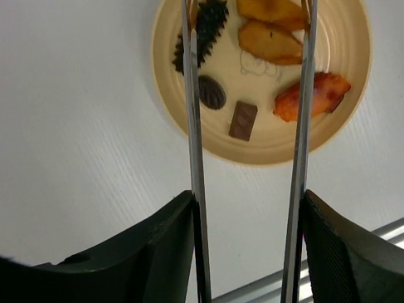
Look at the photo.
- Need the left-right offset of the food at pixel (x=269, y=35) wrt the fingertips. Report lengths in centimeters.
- Something like 1.9 cm right.
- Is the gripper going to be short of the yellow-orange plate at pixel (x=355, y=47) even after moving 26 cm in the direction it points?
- No.
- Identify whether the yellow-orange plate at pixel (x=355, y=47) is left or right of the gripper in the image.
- Right!
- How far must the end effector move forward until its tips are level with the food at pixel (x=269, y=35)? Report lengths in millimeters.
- 184 mm in the pointing direction.
